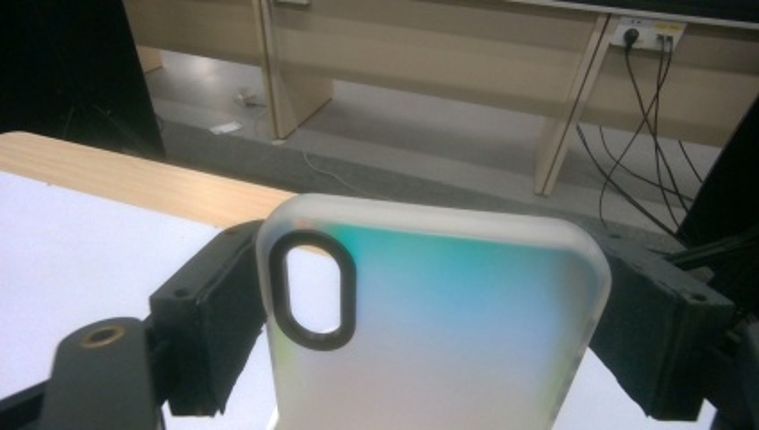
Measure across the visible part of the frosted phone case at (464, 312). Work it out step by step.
Physical size: about 6.9 cm
Endpoints: (267, 312), (600, 312)
Size in the image = 600 - 267 = 333 px
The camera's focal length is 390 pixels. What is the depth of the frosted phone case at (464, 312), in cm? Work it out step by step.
Depth = focal length * physical size / size in the image = 390 * 6.9 / 333 = 8.1 cm
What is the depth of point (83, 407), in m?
0.049
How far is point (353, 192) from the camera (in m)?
1.522
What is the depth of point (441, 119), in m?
2.081
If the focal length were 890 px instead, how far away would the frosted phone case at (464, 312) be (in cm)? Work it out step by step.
Depth = focal length * physical size / size in the image = 890 * 6.9 / 333 = 18.4 cm
